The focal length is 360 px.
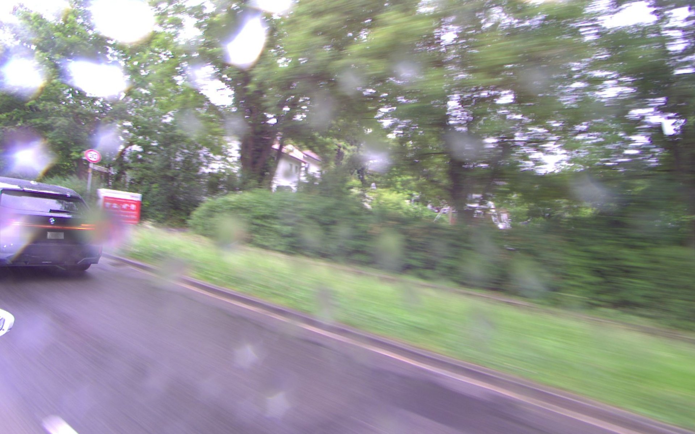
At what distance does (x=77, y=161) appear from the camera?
19.3 meters

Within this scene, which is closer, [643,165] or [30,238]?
[30,238]

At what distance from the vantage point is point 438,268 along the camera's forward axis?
29.8 ft

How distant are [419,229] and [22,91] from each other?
19141 millimetres

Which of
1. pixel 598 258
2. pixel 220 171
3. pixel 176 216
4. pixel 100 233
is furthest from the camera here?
pixel 220 171

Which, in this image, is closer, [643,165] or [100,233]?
[100,233]

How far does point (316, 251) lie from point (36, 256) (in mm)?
6582

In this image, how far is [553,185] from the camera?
9.88m

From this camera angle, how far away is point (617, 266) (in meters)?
7.34

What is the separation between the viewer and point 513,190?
33.7 ft

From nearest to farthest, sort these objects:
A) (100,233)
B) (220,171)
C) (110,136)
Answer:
(100,233) → (110,136) → (220,171)

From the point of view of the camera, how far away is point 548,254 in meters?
7.62

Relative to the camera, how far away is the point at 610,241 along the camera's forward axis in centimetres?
768

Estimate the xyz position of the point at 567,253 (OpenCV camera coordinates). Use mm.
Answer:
(4676, 548, 7657)

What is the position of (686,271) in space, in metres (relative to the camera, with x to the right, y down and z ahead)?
(6.34, 0.81, 6.72)

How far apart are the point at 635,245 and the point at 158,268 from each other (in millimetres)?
9840

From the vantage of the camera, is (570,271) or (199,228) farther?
(199,228)

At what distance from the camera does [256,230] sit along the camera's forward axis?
461 inches

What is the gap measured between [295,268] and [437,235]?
12.5ft

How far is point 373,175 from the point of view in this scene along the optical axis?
1188cm

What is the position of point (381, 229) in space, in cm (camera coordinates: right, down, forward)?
(83, 6, 925)

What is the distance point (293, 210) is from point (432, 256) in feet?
14.6

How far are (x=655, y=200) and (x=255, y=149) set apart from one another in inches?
604
